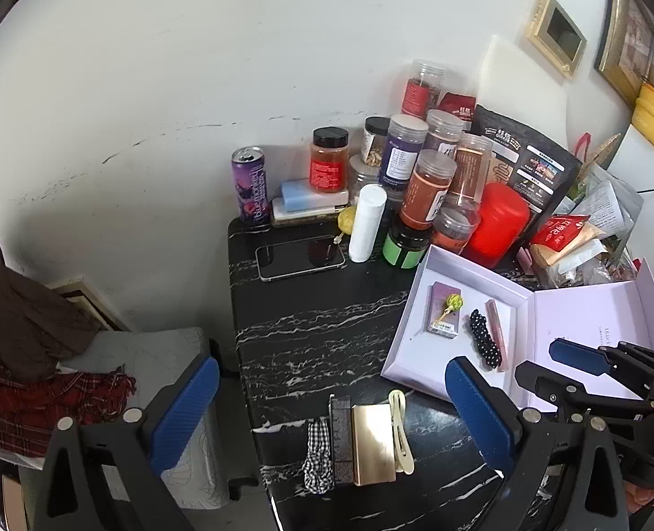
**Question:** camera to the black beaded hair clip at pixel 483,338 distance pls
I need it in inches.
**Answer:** 14.5 inches or so.

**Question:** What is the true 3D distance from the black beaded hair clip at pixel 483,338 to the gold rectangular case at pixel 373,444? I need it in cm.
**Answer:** Roughly 23.6 centimetres in a straight line.

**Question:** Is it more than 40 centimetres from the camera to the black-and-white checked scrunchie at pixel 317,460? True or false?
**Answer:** false

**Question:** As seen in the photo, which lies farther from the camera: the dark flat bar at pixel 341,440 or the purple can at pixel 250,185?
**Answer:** That would be the purple can.

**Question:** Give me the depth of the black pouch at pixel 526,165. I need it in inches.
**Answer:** Somewhere near 15.7 inches.

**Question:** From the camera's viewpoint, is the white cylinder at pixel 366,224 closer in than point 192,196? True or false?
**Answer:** true

